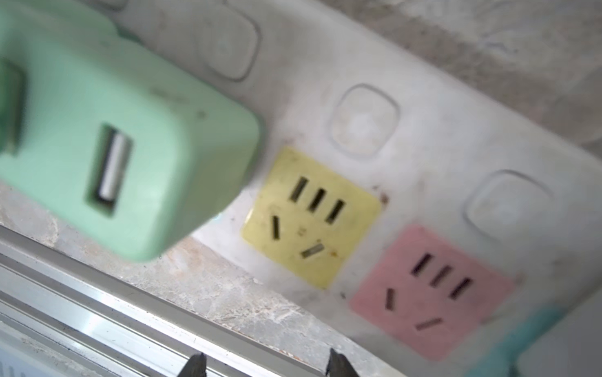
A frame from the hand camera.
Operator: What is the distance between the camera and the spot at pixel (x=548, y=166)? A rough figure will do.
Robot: Around 8cm
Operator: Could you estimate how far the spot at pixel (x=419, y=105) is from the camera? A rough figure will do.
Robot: Around 8cm
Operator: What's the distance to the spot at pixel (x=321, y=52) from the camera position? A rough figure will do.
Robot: Around 8cm
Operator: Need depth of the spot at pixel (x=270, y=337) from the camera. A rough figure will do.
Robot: Around 14cm
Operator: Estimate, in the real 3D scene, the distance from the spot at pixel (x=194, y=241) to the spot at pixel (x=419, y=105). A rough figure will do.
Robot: Around 11cm
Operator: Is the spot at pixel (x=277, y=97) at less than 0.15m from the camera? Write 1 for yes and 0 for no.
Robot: 1
